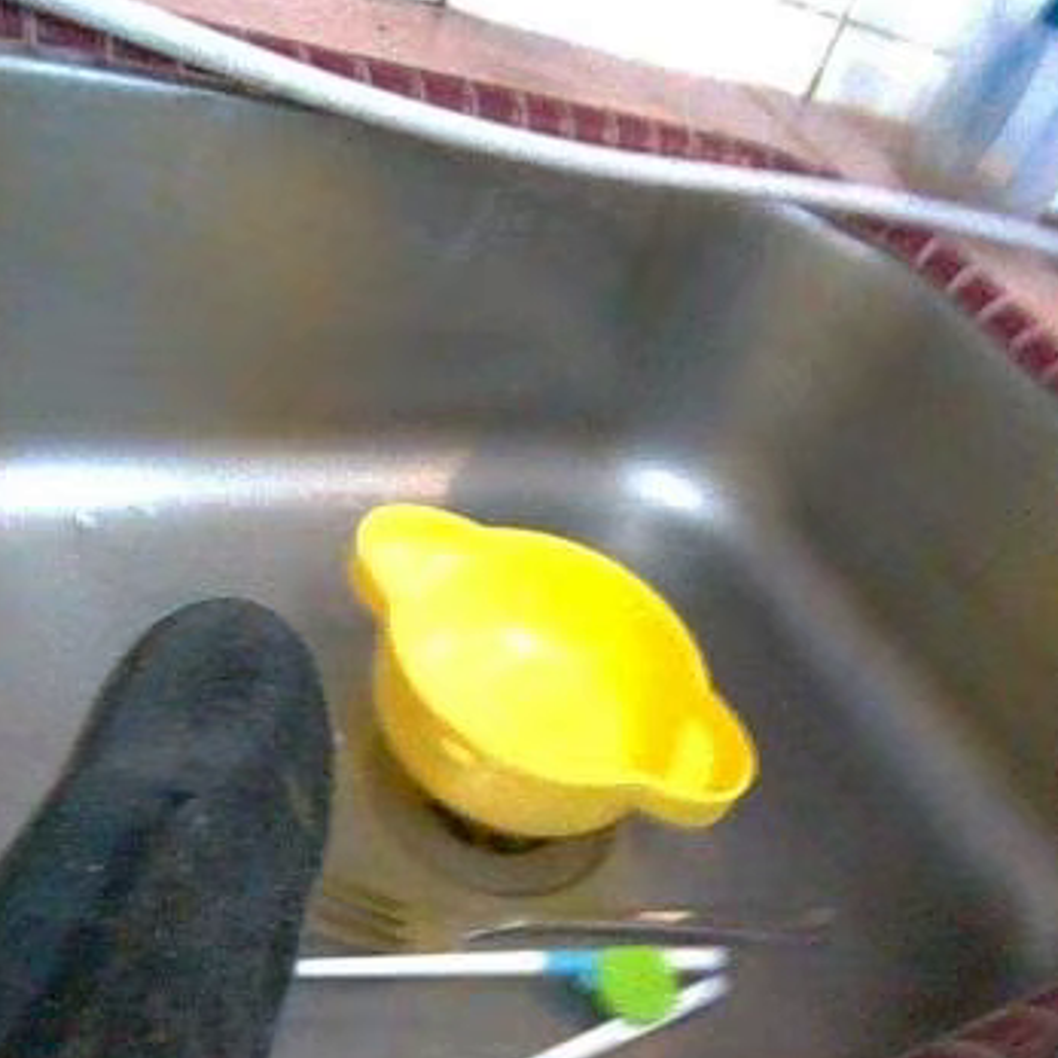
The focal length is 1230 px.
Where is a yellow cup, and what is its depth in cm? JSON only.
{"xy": [544, 696], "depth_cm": 40.9}
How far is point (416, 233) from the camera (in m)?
0.423
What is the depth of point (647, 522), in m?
0.559
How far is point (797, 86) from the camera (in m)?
0.586
